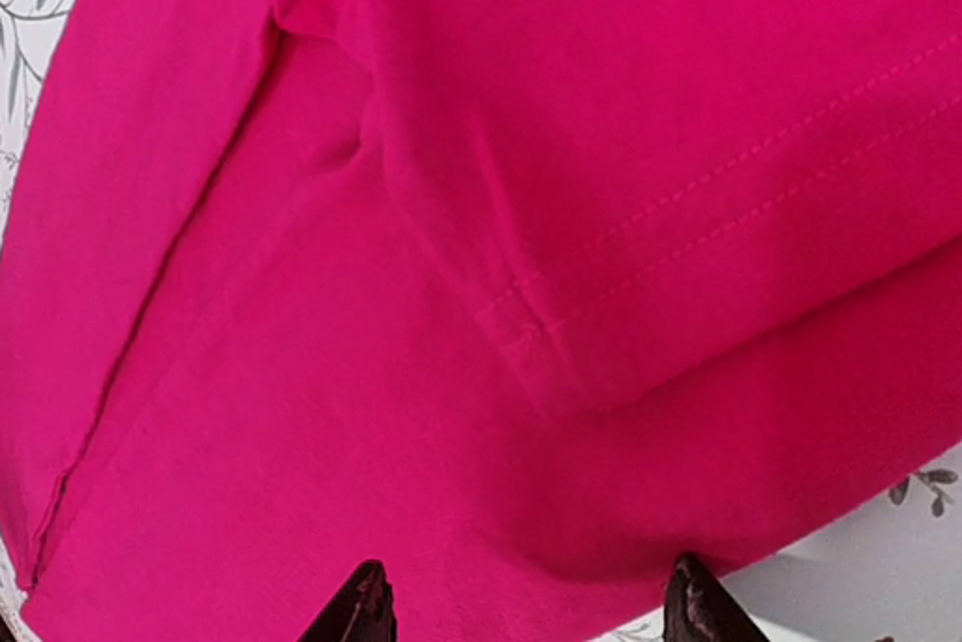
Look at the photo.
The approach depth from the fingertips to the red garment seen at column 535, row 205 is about 2.0 cm.
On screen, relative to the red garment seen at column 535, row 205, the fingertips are lower.
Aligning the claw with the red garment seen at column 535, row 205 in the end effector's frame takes 0.1 cm to the right and 5.7 cm up.
